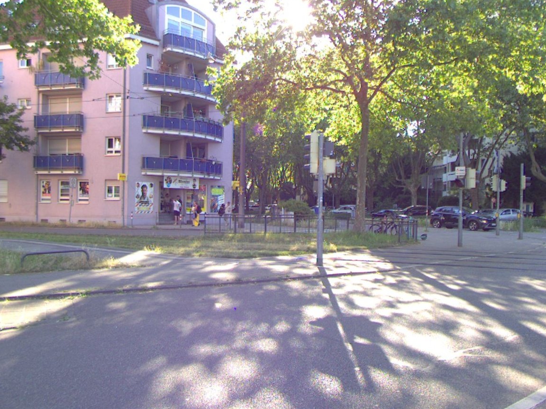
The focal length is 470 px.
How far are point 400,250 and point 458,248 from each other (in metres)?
2.64

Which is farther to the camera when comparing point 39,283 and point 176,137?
point 176,137

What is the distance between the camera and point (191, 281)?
914 cm

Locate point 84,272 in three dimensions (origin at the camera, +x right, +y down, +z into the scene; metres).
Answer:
(-4.17, 1.45, 10.11)

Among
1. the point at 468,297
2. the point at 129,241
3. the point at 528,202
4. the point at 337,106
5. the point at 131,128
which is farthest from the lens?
the point at 528,202

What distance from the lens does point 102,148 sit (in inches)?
1200

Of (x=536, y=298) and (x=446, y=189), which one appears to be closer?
(x=536, y=298)

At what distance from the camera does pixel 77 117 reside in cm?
3050

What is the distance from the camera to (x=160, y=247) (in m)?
15.0

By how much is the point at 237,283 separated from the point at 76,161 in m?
24.9

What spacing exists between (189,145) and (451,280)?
28.8m

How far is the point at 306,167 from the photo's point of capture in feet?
41.9

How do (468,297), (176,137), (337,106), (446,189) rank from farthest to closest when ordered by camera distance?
1. (446,189)
2. (176,137)
3. (337,106)
4. (468,297)

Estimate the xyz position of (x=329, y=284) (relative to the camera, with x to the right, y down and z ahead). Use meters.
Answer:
(1.10, 1.53, 9.29)

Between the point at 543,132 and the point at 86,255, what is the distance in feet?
138

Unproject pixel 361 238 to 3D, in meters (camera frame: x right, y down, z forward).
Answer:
(3.61, 1.35, 19.34)

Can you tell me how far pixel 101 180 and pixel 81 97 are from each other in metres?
5.61

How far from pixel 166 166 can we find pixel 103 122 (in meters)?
4.96

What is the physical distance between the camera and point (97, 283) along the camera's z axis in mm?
8499

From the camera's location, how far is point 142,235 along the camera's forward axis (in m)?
20.6

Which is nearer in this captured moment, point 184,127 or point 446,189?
point 184,127

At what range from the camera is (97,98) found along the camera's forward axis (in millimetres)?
30502

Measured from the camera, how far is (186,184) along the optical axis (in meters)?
33.2
